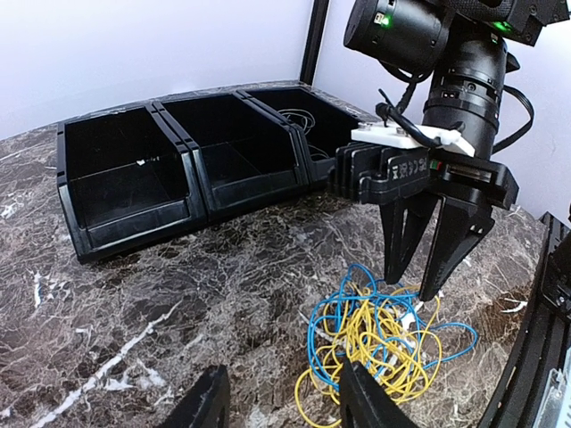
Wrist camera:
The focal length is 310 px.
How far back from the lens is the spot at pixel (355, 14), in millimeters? Seen from the camera, the spot at pixel (355, 14) lies at a depth of 176 mm.
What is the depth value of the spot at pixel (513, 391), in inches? From the viewpoint of this photo, the spot at pixel (513, 391) is 7.4 in away.
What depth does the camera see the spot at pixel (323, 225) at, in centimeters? The range from the camera to the spot at pixel (323, 225) is 33.2 cm.
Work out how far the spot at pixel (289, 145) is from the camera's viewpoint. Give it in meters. The camera is separated from the spot at pixel (289, 145) by 0.325 m.
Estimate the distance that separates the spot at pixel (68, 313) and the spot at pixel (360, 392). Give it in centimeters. The direct distance between the spot at pixel (68, 313) and the spot at pixel (360, 392) works out to 23.5 cm.
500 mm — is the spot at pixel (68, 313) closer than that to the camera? Yes
